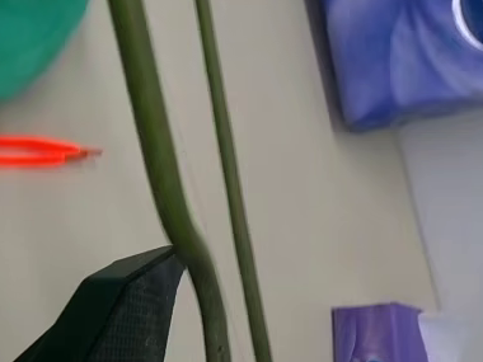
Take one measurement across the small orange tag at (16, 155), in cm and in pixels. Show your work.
Physical size ≈ 1.4 cm
Endpoints: (16, 135), (16, 167)
Size in the image = 167 − 135 = 32 px
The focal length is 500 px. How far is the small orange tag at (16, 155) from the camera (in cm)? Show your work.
Depth = focal length × physical size ÷ size in the image = 500 × 1.4 ÷ 32 = 21.9 cm
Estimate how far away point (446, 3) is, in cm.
44.3
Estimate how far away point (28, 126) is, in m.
0.228
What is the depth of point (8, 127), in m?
0.220
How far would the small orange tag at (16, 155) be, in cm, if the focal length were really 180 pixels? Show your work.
Depth = focal length × physical size ÷ size in the image = 180 × 1.4 ÷ 32 = 7.9 cm
